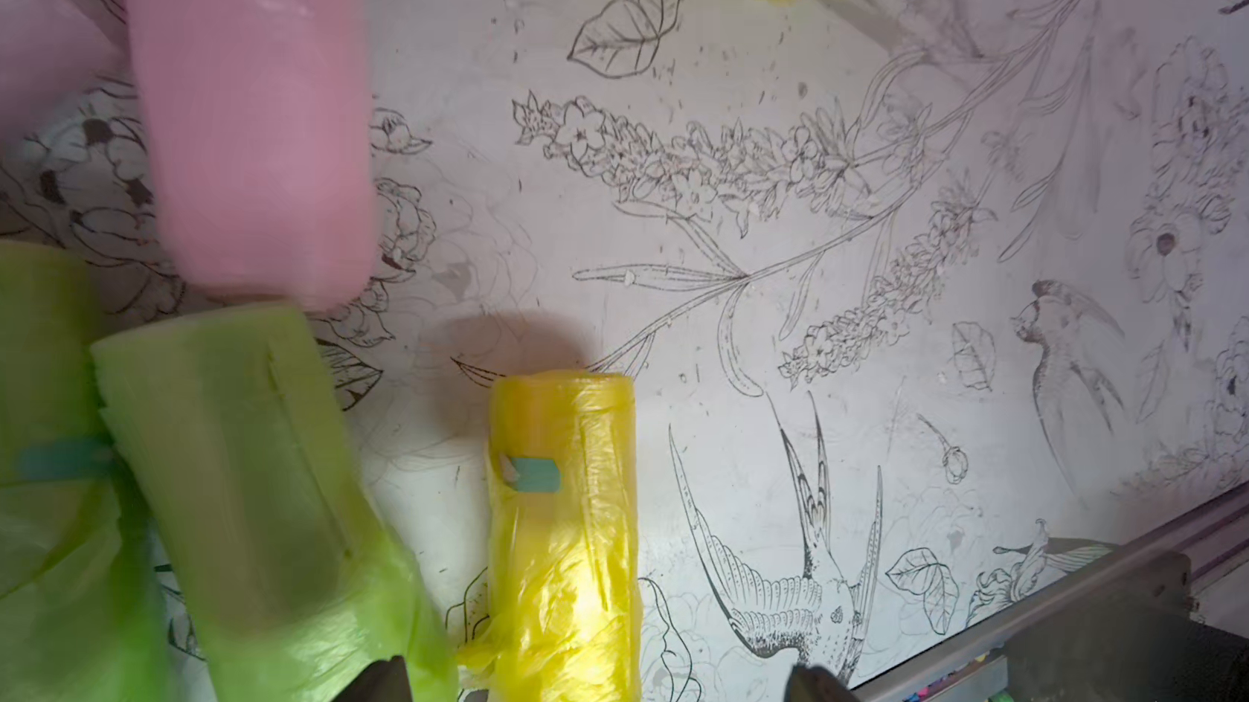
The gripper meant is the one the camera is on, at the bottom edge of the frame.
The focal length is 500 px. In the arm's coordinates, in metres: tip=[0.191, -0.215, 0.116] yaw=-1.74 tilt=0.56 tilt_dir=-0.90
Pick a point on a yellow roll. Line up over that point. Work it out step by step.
Yellow roll: at (553, 654)
Where the gripper would land: (517, 565)
Gap right in the picture ~ 0.010 m
Gap up in the picture ~ -0.028 m
Picture right, in the arm's axes = (cos(yaw), sin(yaw)) = (cos(-1.74), sin(-1.74)) = (-0.168, -0.986)
Picture up, in the arm's axes = (-sin(yaw), cos(yaw)) = (0.986, -0.168)
Move = gap right * picture right + gap up * picture up = 0.010 * (-0.168, -0.986) + (-0.028) * (0.986, -0.168) = (-0.029, -0.005) m
Target = tip + move = (0.191, -0.215) + (-0.029, -0.005) = (0.162, -0.220) m
Distance to move = sqrt((-0.029)**2 + (-0.005)**2) = 0.029 m
Lined up already (within 0.02 m)? 0.029 >= 0.02, so no
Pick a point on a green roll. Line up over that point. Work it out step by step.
Green roll: at (300, 580)
Where the gripper would land: (517, 565)
Gap right in the picture ~ -0.059 m
Gap up in the picture ~ 0.007 m (measured in the arm's xy plane; from this camera angle, the point appears below the landing spot)
Picture right, in the arm's axes = (cos(yaw), sin(yaw)) = (cos(-1.74), sin(-1.74)) = (-0.168, -0.986)
Picture up, in the arm's axes = (-sin(yaw), cos(yaw)) = (0.986, -0.168)
Move = gap right * picture right + gap up * picture up = -0.059 * (-0.168, -0.986) + 0.007 * (0.986, -0.168) = (0.017, 0.057) m
Target = tip + move = (0.191, -0.215) + (0.017, 0.057) = (0.208, -0.158) m
Distance to move = sqrt(0.017**2 + 0.057**2) = 0.059 m
Lined up already (within 0.02 m)? 0.059 >= 0.02, so no
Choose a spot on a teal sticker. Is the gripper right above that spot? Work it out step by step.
Teal sticker: at (538, 475)
Where the gripper would land: (517, 565)
Gap right in the picture ~ 0.005 m
Gap up in the picture ~ 0.027 m
Picture right, in the arm's axes = (cos(yaw), sin(yaw)) = (cos(-1.74), sin(-1.74)) = (-0.168, -0.986)
Picture up, in the arm's axes = (-sin(yaw), cos(yaw)) = (0.986, -0.168)
Move = gap right * picture right + gap up * picture up = 0.005 * (-0.168, -0.986) + 0.027 * (0.986, -0.168) = (0.026, -0.009) m
Target = tip + move = (0.191, -0.215) + (0.026, -0.009) = (0.217, -0.224) m
Distance to move = sqrt(0.026**2 + (-0.009)**2) = 0.028 m
Lined up (within 0.02 m)? 0.028 >= 0.02, so no
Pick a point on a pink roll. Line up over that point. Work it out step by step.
Pink roll: at (245, 44)
Where the gripper would land: (517, 565)
Gap right in the picture ~ -0.066 m
Gap up in the picture ~ 0.133 m
Picture right, in the arm's axes = (cos(yaw), sin(yaw)) = (cos(-1.74), sin(-1.74)) = (-0.168, -0.986)
Picture up, in the arm's axes = (-sin(yaw), cos(yaw)) = (0.986, -0.168)
Move = gap right * picture right + gap up * picture up = -0.066 * (-0.168, -0.986) + 0.133 * (0.986, -0.168) = (0.142, 0.043) m
Target = tip + move = (0.191, -0.215) + (0.142, 0.043) = (0.333, -0.172) m
Distance to move = sqrt(0.142**2 + 0.043**2) = 0.148 m
Lined up already (within 0.02 m)? 0.148 >= 0.02, so no
